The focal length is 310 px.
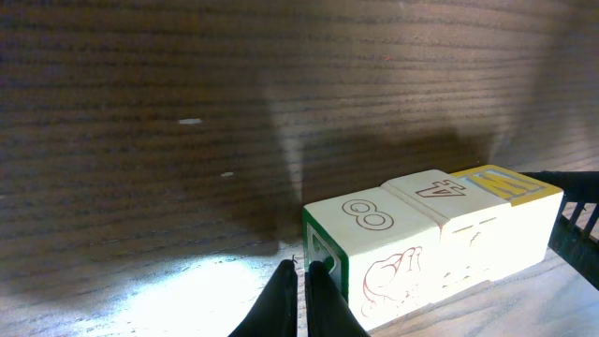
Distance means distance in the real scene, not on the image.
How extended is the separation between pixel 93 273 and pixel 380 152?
0.313ft

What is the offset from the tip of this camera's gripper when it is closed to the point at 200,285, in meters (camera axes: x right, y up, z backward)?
(-0.031, -0.003, -0.002)

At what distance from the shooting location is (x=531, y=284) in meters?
0.195

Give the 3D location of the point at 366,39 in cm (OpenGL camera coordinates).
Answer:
(2.0, 3.9, -9.2)

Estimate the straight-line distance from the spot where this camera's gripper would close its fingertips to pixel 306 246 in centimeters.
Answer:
1.1

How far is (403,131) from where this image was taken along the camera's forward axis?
109 mm

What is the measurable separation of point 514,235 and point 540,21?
0.086 meters

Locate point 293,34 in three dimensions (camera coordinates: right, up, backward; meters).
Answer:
(-0.002, 0.037, -0.083)

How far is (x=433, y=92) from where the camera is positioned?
0.109 metres

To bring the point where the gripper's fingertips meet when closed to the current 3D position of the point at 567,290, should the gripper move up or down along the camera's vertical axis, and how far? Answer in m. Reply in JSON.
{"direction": "down", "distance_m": 0.057}

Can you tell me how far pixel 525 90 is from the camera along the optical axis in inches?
5.07

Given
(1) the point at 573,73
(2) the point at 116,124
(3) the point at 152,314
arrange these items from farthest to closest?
(1) the point at 573,73
(3) the point at 152,314
(2) the point at 116,124

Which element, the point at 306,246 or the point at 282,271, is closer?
the point at 282,271

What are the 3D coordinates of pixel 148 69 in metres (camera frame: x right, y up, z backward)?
(-0.036, 0.024, -0.072)

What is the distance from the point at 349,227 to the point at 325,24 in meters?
0.058

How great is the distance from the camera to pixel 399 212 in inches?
3.66

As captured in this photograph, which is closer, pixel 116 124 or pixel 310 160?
pixel 116 124

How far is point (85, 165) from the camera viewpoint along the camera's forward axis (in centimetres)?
7.3

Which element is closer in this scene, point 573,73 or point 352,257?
point 352,257

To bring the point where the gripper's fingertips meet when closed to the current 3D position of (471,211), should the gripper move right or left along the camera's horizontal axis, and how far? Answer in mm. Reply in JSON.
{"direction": "right", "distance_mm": 51}

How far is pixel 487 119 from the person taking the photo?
0.411 feet

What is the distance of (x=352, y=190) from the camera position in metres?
0.109

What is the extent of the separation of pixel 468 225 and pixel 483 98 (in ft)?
0.193

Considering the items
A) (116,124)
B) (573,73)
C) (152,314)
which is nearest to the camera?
(116,124)

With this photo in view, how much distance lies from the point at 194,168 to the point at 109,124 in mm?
23

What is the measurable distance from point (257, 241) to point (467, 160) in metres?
0.094

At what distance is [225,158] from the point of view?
0.284ft
